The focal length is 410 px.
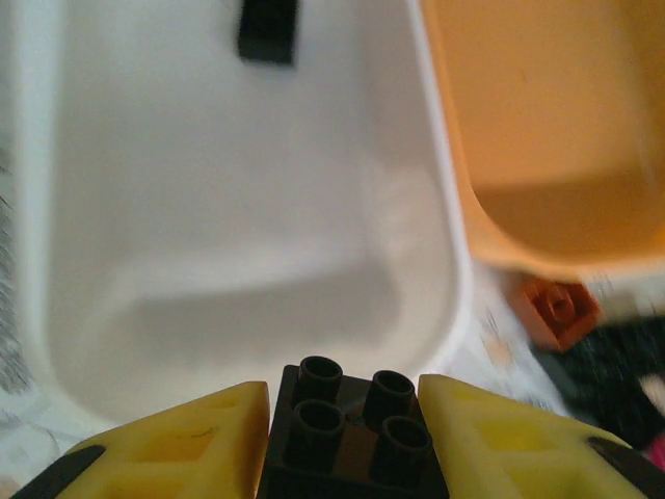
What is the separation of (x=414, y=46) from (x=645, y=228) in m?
0.171

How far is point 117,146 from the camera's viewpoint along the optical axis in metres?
0.212

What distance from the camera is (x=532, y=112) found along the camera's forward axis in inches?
9.46

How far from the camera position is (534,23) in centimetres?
25.0

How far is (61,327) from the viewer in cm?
19.8

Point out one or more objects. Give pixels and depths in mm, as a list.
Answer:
- black lego (352, 421): 87 mm
- white tray (209, 208): 213 mm

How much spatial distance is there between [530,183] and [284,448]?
21.2 cm

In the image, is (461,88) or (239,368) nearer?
(239,368)

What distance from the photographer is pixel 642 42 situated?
0.789ft

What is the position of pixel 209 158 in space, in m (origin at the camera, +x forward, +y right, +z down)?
(0.217, -0.068, -0.049)

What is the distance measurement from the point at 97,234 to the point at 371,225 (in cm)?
14.3

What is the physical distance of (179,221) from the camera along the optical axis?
0.210 meters

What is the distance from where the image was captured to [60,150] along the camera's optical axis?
0.212 metres

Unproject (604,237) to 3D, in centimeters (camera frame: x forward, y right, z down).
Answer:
(23.0, 15.4, -0.7)

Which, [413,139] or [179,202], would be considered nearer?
[413,139]

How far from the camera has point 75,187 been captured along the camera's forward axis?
0.208 meters

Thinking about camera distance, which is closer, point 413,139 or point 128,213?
point 413,139

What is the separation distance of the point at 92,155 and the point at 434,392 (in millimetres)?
210
